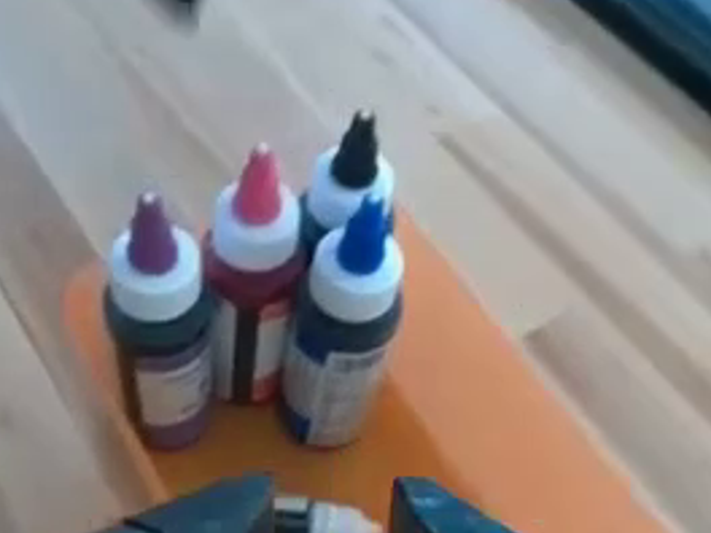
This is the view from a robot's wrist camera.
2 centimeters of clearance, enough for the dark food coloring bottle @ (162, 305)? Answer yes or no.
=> no
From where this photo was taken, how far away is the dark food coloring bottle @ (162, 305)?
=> roughly 25.8 centimeters
